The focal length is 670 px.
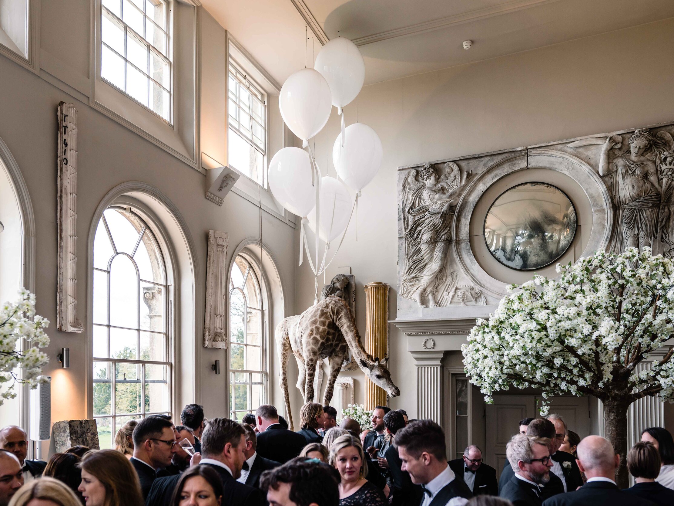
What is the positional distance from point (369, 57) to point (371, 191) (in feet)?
7.59

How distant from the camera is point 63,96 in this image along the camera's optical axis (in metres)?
6.83

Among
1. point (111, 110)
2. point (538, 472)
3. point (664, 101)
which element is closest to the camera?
point (538, 472)

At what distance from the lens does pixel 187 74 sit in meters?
9.39

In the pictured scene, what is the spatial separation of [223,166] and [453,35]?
14.2ft

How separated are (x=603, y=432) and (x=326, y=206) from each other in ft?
17.7

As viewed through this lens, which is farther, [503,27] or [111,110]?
[503,27]

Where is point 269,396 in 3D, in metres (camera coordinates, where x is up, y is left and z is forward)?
(-2.48, 1.17, 11.48)

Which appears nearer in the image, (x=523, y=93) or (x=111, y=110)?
(x=111, y=110)

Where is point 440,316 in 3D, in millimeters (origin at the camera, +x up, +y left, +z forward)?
(-1028, -1688, 10897)

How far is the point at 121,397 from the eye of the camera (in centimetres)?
793

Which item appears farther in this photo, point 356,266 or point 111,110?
point 356,266

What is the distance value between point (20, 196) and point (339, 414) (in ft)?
21.9

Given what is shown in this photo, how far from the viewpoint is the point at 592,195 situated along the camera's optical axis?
1036 cm

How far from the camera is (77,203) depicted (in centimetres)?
686

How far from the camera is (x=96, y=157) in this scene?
7.25 m

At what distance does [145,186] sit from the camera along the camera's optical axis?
8.12 meters

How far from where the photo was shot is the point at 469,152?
1134 centimetres

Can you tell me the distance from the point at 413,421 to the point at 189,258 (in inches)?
245

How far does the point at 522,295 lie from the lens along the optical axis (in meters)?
5.18

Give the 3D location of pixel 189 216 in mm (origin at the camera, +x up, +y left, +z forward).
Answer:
(498, 2026, 9069)

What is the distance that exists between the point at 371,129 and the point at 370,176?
0.60m

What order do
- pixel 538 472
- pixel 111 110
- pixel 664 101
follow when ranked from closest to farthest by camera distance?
pixel 538 472, pixel 111 110, pixel 664 101
